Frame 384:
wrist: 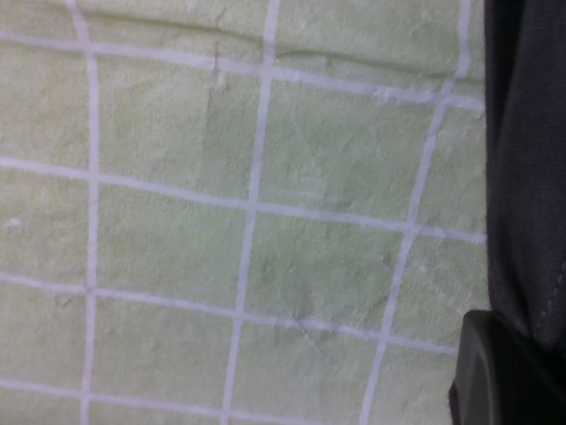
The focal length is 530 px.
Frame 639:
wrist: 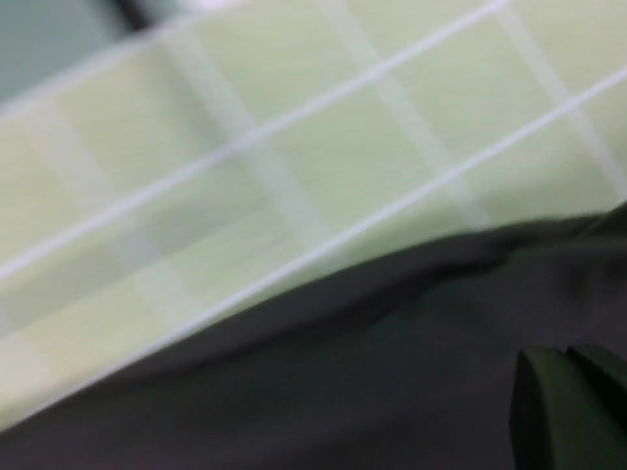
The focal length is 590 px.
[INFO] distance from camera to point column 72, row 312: 6.5 in
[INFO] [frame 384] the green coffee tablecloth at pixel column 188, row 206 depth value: 6.4 in
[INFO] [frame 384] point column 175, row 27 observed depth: 5.7 in
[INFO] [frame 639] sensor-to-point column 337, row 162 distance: 6.8 in
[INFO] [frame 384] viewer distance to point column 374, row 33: 5.6 in
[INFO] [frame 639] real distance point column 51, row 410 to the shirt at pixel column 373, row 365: 3.5 in
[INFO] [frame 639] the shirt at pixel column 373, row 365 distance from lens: 6.3 in
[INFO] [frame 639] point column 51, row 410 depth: 6.4 in
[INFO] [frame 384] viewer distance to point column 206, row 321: 6.9 in
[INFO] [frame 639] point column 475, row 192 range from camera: 6.9 in
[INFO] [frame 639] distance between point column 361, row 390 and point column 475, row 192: 2.7 in
